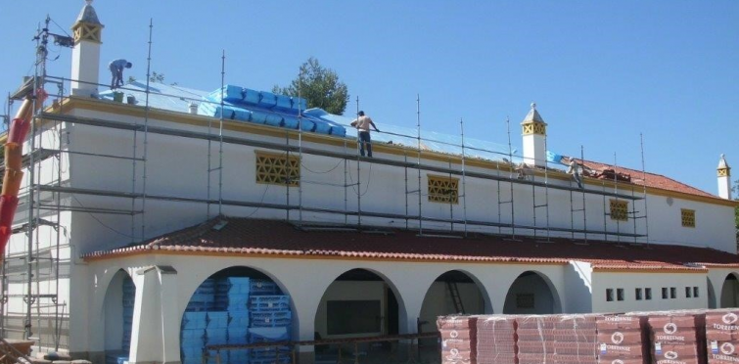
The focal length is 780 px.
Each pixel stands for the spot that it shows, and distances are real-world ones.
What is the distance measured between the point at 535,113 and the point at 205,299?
17.3 meters

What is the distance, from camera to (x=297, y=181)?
20.5m

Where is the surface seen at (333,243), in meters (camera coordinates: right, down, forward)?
(-0.87, 1.47, 18.59)

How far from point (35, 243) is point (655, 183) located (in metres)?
25.5

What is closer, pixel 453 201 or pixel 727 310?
pixel 727 310

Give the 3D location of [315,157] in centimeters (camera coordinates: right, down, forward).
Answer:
(-147, -68, 2116)

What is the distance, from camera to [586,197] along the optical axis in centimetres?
2922

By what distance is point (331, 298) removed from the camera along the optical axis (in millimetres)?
21531

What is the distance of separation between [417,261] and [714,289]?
1518cm

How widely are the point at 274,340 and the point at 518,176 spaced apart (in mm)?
13058

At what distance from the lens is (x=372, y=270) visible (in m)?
18.3

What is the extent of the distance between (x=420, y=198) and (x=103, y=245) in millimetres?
9400

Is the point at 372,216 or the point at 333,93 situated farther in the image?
the point at 333,93

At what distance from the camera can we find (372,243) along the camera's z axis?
19.7m

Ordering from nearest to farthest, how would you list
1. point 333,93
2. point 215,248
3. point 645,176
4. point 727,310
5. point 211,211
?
point 727,310 → point 215,248 → point 211,211 → point 645,176 → point 333,93

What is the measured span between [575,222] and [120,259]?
1785cm

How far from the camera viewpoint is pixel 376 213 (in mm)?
21922

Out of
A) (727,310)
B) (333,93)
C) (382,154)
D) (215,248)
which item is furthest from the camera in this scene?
(333,93)

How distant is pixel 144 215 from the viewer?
58.1ft

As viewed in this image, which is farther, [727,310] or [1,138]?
[1,138]

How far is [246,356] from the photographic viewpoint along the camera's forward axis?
16.1 m

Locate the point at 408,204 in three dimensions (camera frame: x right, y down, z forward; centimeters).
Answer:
(118, 66, 2330)

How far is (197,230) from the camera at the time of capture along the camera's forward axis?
17.1 meters
